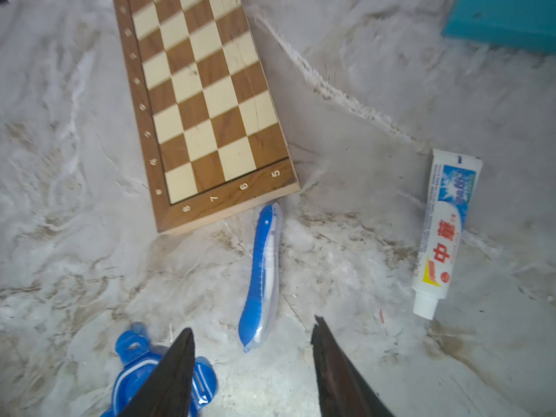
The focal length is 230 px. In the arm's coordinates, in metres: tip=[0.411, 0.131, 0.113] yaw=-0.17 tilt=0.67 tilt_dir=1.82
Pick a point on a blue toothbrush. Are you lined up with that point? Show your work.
Blue toothbrush: pixel (261, 275)
Where the gripper would land if lowered vertically: (292, 293)
Gap right in the picture ≈ -0.022 m
Gap up in the picture ≈ 0.015 m
Picture right, in the arm's axes = (cos(yaw), sin(yaw)) = (cos(-0.17), sin(-0.17)) = (0.986, -0.169)
Picture up, in the arm's axes = (-sin(yaw), cos(yaw)) = (0.169, 0.986)
Move = gap right × picture right + gap up × picture up = -0.022 × (0.986, -0.169) + 0.015 × (0.169, 0.986) = (-0.019, 0.019) m
Target = tip + move = (0.411, 0.131) + (-0.019, 0.019) = (0.392, 0.150) m
Distance to move = √((-0.019)² + 0.019²) = 0.027 m
Lined up (within 0.02 m)? 0.027 ≥ 0.02, so no
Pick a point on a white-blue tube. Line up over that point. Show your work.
White-blue tube: pixel (445, 231)
Where the gripper would land if lowered vertically: (292, 293)
Gap right in the picture ≈ 0.100 m
Gap up in the picture ≈ 0.045 m
Picture right, in the arm's axes = (cos(yaw), sin(yaw)) = (cos(-0.17), sin(-0.17)) = (0.986, -0.169)
Picture up, in the arm's axes = (-sin(yaw), cos(yaw)) = (0.169, 0.986)
Move = gap right × picture right + gap up × picture up = 0.100 × (0.986, -0.169) + 0.045 × (0.169, 0.986) = (0.106, 0.027) m
Target = tip + move = (0.411, 0.131) + (0.106, 0.027) = (0.517, 0.158) m
Distance to move = √(0.106² + 0.027²) = 0.109 m
Lined up to begin with (within 0.02 m)? 0.109 ≥ 0.02, so no
